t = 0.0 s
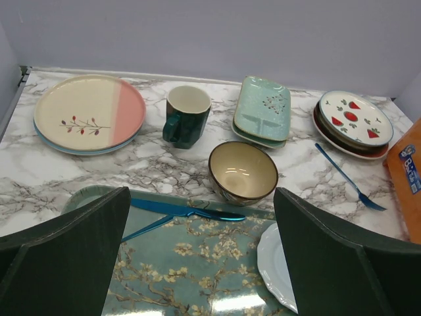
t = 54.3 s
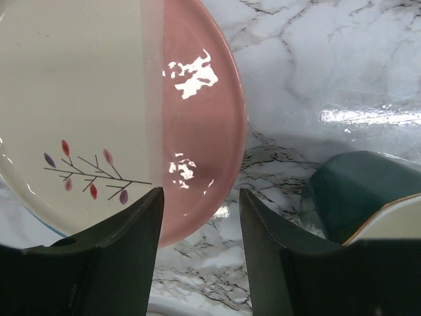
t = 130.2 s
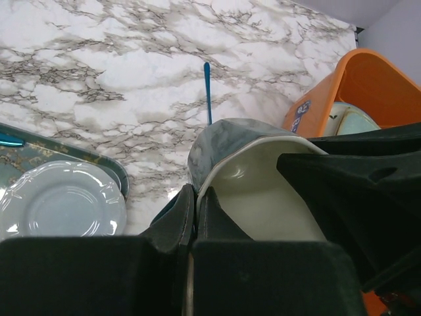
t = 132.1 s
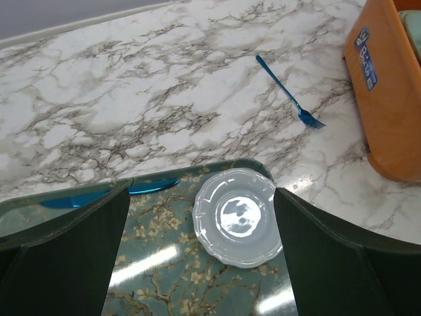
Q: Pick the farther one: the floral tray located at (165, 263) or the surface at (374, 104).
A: the surface at (374, 104)
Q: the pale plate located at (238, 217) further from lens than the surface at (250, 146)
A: no
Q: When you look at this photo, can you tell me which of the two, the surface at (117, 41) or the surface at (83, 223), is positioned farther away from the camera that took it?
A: the surface at (117, 41)
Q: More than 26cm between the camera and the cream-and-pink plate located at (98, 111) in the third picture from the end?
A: no
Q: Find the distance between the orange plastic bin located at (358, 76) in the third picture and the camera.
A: around 44.0cm
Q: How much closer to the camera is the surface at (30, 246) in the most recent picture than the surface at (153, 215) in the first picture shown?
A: 36.3cm
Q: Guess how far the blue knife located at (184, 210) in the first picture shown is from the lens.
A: around 44.8cm
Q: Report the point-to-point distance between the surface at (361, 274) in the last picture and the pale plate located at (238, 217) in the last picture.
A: around 34.0cm
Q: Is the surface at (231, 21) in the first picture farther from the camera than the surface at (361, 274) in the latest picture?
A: yes
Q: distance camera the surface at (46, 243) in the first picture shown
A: around 7.6cm
